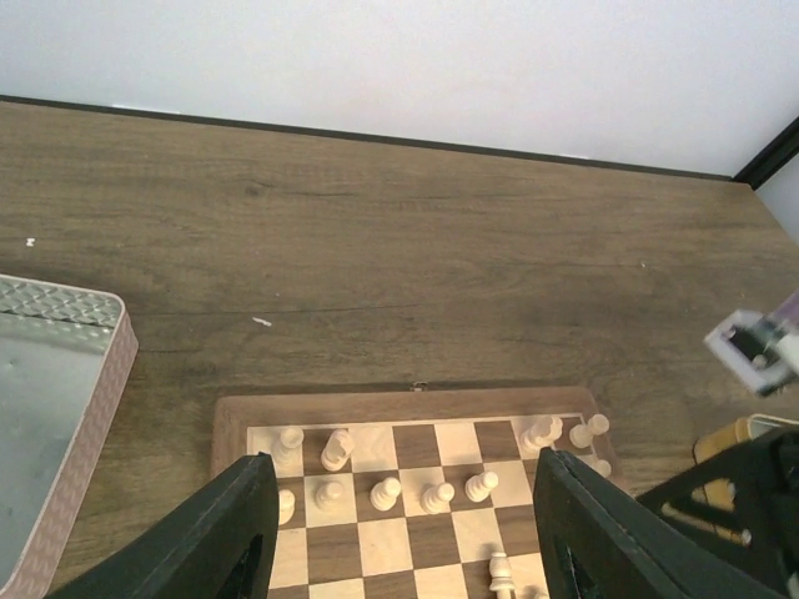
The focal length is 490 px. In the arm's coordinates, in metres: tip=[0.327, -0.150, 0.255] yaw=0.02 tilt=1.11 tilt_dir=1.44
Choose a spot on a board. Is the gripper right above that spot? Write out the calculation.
Board: pixel (351, 549)
Spot straight below the gripper: below the picture
Gap right in the picture: about 0.029 m
Gap up in the picture: about 0.028 m
Picture right, in the arm's axes = (cos(yaw), sin(yaw)) = (cos(0.02), sin(0.02)) = (1.000, 0.020)
Picture up, in the arm's axes = (-sin(yaw), cos(yaw)) = (-0.020, 1.000)
Move = gap right * picture right + gap up * picture up = 0.029 * (1.000, 0.020) + 0.028 * (-0.020, 1.000) = (0.028, 0.029) m
New position = tip + move = (0.327, -0.150) + (0.028, 0.029) = (0.355, -0.121) m
Length of the move = sqrt(0.028^2 + 0.029^2) = 0.040 m
Lined up (within 0.02 m)? 0.040 >= 0.02, so no
